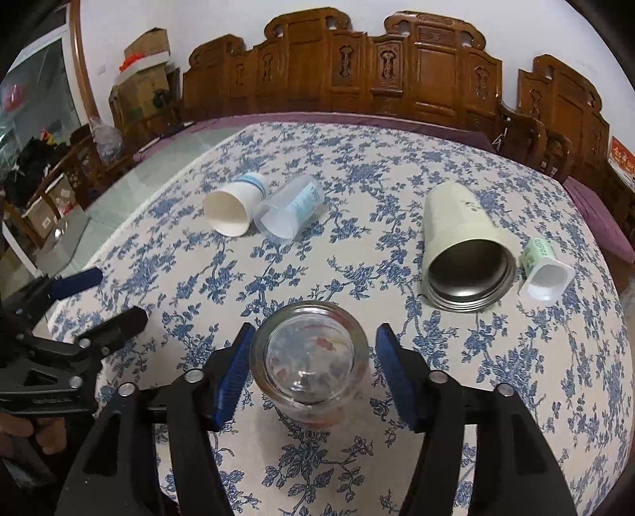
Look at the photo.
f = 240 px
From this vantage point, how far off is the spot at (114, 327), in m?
Approximately 0.102 m.
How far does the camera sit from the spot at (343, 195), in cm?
About 35.8 cm from the camera.
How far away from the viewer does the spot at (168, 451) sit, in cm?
Roughly 14.2 cm.
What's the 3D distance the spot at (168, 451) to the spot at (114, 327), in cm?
Roughly 13.7 cm in a straight line.
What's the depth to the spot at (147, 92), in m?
1.129 m, roughly.
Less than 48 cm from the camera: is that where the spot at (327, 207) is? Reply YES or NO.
YES.
